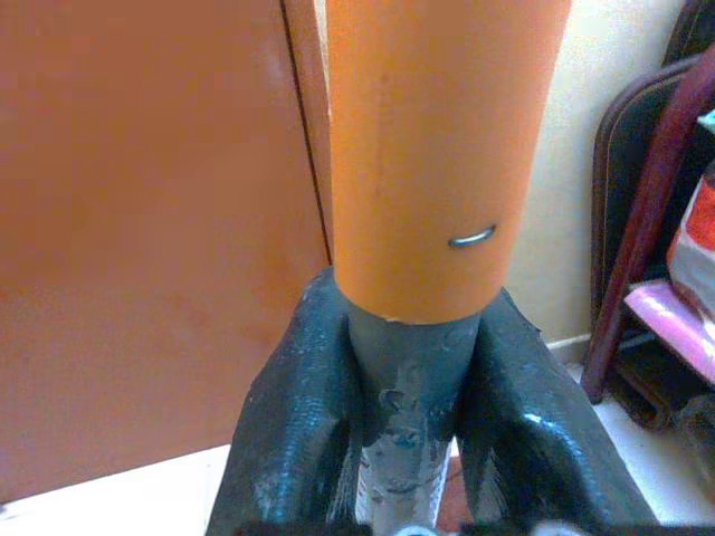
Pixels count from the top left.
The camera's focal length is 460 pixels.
- nearer of the point at x=25, y=491 and the point at x=611, y=132: point at x=611, y=132
- the point at x=697, y=285 depth from viewpoint (cm): 67.8
- true distance the point at x=596, y=50 to the point at x=25, y=491 (cm): 129.5
- the point at x=596, y=50 z distance from camera (cm): 66.6
- viewer distance to the point at x=601, y=243 (cm): 82.1
- the point at x=439, y=506 depth (cm): 10.4
- the point at x=226, y=96 z-depth (cm): 58.5
